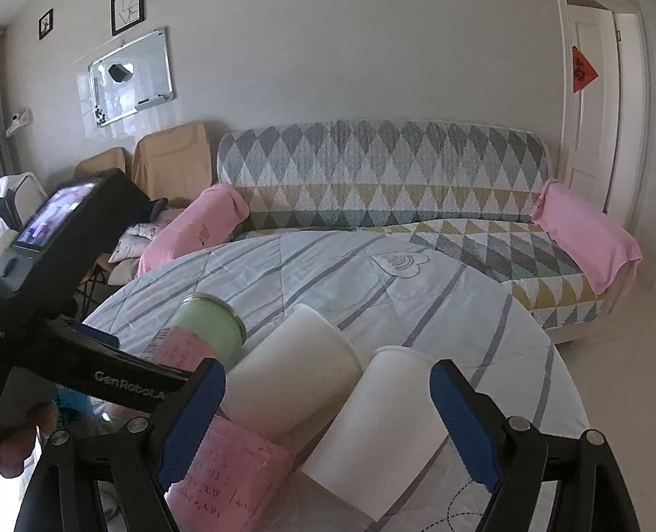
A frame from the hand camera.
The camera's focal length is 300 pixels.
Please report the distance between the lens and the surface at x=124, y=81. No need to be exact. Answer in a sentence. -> The surface at x=124, y=81 lies at roughly 1.15 m from the camera.
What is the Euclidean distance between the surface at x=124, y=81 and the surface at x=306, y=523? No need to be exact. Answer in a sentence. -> The segment joining the surface at x=124, y=81 and the surface at x=306, y=523 has a length of 1.92 m.
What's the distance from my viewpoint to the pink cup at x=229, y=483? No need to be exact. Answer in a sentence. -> Looking through the camera, the pink cup at x=229, y=483 is about 0.12 m away.
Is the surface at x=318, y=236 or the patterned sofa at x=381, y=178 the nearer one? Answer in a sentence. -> Out of the surface at x=318, y=236 and the patterned sofa at x=381, y=178, closest to the camera is the surface at x=318, y=236.
